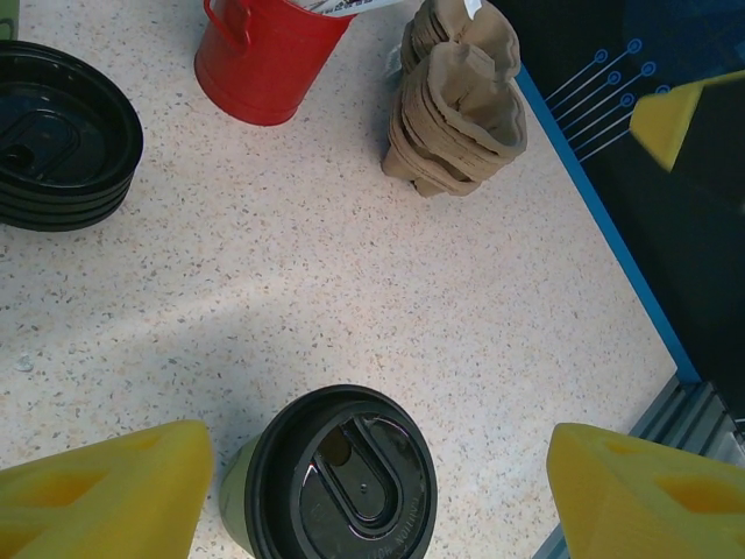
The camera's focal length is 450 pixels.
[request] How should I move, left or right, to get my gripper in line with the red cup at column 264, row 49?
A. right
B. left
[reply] B.
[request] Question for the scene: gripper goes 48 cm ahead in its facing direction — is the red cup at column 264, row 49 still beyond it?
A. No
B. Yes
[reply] A.
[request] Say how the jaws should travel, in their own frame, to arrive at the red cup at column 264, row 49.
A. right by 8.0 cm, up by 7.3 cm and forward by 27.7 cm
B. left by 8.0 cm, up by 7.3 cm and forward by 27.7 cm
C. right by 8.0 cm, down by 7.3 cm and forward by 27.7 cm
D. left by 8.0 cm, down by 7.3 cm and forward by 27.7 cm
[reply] B.
